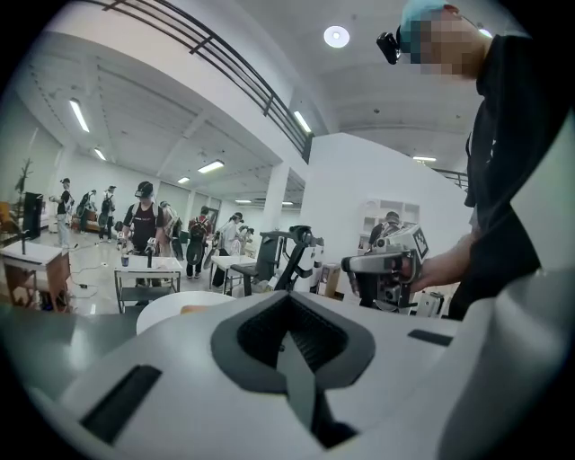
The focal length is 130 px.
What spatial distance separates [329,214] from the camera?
2.812m

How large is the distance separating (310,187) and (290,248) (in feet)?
6.742

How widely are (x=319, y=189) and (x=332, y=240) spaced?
123.3cm

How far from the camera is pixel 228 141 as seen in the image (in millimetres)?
2359

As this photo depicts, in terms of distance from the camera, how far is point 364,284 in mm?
224

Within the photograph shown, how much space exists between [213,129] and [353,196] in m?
3.000

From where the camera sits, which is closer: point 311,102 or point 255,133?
point 255,133

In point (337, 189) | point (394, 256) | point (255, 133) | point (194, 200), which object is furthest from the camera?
point (194, 200)

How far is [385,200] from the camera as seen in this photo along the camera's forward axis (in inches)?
83.82

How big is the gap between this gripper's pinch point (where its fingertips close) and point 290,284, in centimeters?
113.1

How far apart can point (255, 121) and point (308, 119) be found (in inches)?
145.66

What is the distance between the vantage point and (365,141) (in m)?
2.546

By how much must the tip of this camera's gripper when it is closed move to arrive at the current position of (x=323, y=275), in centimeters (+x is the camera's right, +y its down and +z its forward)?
(55.1, 70.4, 192.3)

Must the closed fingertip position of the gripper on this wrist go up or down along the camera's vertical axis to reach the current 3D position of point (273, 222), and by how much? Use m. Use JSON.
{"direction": "up", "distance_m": 0.148}

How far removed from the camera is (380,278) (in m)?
0.220

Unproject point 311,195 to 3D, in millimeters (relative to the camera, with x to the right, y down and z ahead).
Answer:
(544, -768, 3149)

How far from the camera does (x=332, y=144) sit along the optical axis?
2993 millimetres

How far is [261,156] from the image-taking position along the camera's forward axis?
2.898m

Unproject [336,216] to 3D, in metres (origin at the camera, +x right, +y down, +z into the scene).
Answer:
(0.994, -0.220, 2.707)

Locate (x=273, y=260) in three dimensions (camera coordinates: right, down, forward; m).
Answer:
(-0.185, 0.407, 1.652)

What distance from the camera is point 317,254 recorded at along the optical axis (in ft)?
7.427

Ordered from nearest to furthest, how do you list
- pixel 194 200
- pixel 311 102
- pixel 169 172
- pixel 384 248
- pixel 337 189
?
pixel 384 248
pixel 337 189
pixel 311 102
pixel 169 172
pixel 194 200

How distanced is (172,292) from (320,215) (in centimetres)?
288.5

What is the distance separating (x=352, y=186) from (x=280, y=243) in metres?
2.016

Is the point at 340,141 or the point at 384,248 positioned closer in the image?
the point at 384,248

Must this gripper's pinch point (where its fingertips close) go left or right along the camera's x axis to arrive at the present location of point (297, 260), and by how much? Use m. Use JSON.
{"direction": "right", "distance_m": 0.072}

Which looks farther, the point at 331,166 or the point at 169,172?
the point at 169,172
